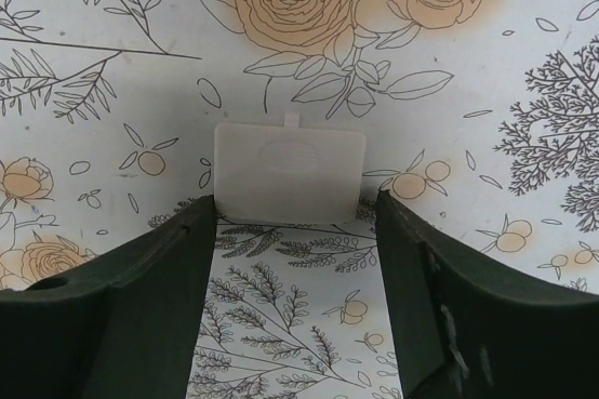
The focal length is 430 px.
How far away from the viewer does the small white battery cover at <289, 173> sit?
[A] 14.2 cm [B] 30.3 cm [C] 137.9 cm [D] 64.6 cm
Answer: A
Where is the small white battery cover at <289, 173> left-right relative to the gripper fingers, and how far?
Answer: 0.2 cm left.
